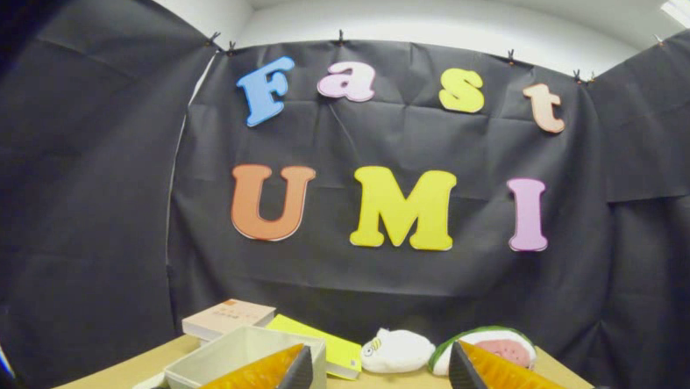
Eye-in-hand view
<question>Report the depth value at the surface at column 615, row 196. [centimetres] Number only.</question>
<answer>76.2</answer>
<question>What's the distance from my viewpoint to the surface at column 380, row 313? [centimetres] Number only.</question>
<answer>87.9</answer>
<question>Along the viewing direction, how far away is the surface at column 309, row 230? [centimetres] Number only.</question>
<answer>96.0</answer>
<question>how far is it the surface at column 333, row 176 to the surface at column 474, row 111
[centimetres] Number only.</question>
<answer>62.1</answer>
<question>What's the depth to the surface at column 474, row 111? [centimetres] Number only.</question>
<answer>98.7</answer>
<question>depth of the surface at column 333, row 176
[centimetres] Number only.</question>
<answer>99.4</answer>
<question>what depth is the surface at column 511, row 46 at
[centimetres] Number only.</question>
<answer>104.3</answer>
